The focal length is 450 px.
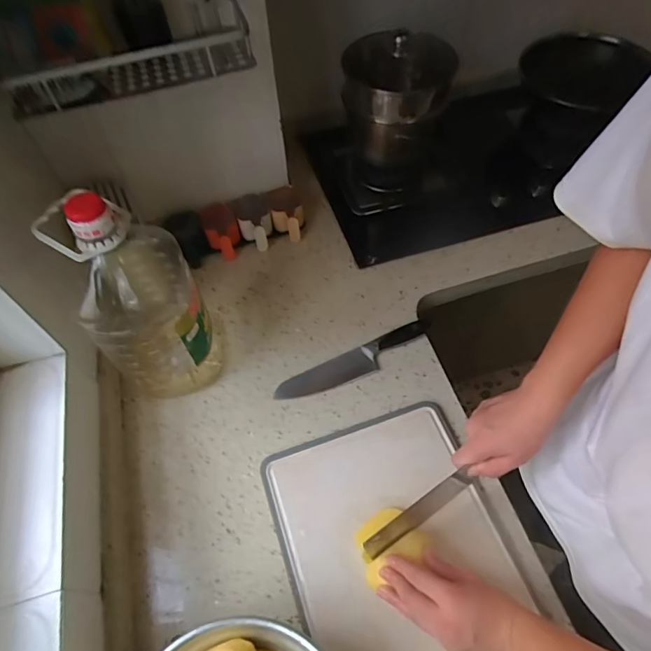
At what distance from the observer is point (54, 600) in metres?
0.461

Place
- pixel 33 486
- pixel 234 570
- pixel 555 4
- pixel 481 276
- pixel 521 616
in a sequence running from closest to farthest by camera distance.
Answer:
pixel 521 616, pixel 33 486, pixel 234 570, pixel 481 276, pixel 555 4

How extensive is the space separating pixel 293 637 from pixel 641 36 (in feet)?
5.203

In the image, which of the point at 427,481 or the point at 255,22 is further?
the point at 255,22

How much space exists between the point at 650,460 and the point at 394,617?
0.385 metres

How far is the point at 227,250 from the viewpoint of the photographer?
34.61 inches

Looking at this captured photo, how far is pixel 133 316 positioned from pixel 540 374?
0.489m

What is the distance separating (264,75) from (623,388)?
686mm

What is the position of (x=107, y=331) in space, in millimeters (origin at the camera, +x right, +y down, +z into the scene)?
(-273, 7, 562)

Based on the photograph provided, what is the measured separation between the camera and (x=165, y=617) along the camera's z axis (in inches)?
22.20

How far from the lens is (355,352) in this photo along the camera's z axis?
0.773m

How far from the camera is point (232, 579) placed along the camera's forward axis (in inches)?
23.27

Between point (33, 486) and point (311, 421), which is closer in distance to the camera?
point (33, 486)

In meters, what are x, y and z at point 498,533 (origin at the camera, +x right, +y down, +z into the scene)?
(0.237, 0.285, 0.614)

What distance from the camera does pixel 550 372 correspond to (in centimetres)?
49.7

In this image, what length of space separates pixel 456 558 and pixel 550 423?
0.713ft

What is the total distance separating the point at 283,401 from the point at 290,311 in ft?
0.582

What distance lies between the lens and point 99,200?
49.0 cm

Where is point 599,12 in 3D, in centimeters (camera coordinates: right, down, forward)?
(69.3, -79.0, 113.4)

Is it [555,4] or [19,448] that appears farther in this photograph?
[555,4]

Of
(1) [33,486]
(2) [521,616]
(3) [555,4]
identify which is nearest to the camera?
(2) [521,616]

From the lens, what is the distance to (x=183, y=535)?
0.624m

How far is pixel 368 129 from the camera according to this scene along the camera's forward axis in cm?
84.6
